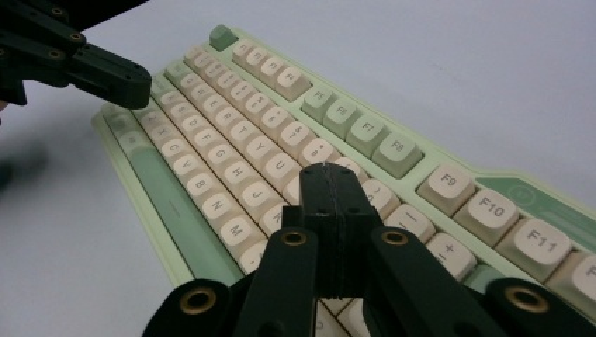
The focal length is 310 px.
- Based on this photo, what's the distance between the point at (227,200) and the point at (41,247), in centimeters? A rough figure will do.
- Approximately 14 cm
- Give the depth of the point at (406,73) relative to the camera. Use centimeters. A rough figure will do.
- Approximately 23 cm
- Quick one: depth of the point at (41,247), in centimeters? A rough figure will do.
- Approximately 19 cm
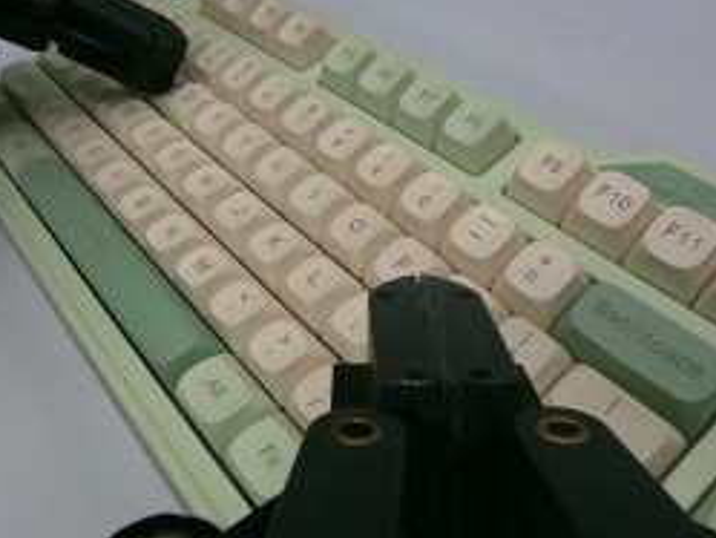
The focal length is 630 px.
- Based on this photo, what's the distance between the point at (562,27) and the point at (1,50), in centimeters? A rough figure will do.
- Approximately 29 cm
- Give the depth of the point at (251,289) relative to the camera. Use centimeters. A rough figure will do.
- Approximately 17 cm
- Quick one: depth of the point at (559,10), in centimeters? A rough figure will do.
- Approximately 27 cm
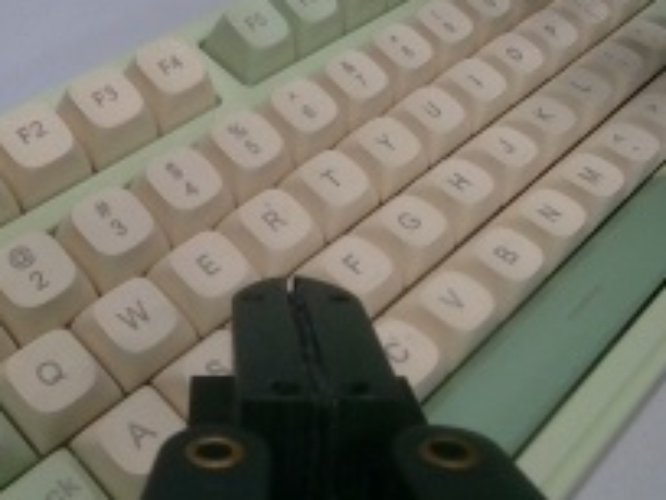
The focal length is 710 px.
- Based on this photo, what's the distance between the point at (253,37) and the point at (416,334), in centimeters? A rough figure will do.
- Approximately 9 cm
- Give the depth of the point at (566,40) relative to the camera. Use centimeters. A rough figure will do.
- Approximately 22 cm
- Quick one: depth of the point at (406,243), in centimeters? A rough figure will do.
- Approximately 15 cm
